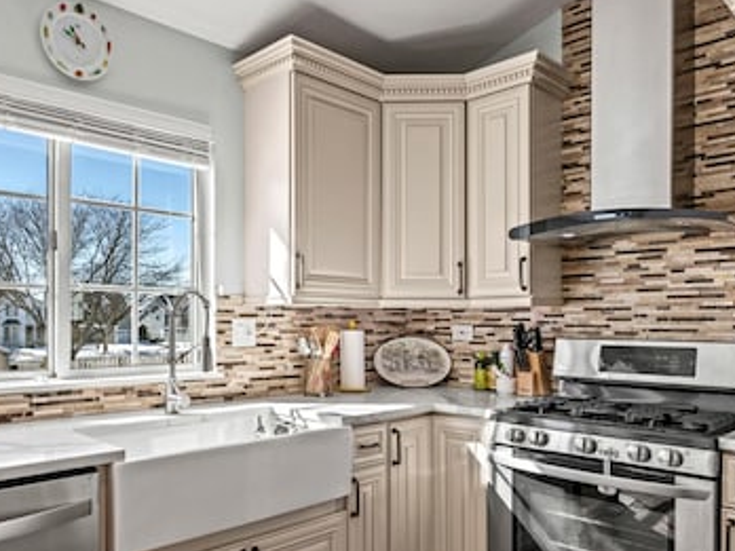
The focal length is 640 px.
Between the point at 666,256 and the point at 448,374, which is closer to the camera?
the point at 666,256

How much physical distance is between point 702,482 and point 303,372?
171 cm

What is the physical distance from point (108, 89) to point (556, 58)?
2152mm

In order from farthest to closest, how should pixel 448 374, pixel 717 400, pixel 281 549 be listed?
pixel 448 374 → pixel 717 400 → pixel 281 549

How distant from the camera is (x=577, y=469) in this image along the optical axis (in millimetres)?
2235

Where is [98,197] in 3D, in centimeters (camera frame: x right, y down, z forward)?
(-107, -31, 248)

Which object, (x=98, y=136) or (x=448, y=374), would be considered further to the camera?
(x=448, y=374)

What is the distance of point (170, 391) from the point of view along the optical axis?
7.82 feet

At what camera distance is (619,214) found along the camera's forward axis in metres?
2.44

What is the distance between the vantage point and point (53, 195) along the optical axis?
233 cm

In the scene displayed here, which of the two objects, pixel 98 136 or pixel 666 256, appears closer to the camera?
pixel 98 136

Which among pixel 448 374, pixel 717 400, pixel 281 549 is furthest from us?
pixel 448 374

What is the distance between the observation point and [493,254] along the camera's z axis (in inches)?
120

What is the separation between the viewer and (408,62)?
3.62 meters

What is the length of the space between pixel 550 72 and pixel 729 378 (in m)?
1.54

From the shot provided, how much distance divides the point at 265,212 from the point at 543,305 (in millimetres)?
1378

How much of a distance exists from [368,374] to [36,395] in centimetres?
170

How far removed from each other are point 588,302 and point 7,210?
249 cm

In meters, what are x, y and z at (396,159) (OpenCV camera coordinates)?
(0.12, -0.55, 3.16)

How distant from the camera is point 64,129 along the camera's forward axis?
7.49 feet

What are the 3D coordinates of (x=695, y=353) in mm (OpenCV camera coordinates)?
(1302, 323, 2673)

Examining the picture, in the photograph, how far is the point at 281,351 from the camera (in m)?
3.00

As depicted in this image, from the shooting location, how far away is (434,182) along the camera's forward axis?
3164mm
